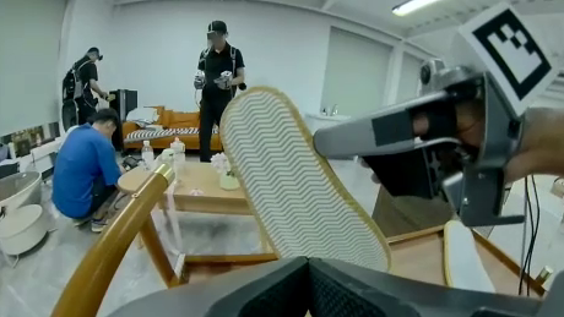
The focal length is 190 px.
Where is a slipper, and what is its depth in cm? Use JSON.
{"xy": [299, 184], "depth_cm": 14.5}
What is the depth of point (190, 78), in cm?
263.2
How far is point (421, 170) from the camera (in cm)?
14.9
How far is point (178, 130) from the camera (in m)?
2.467
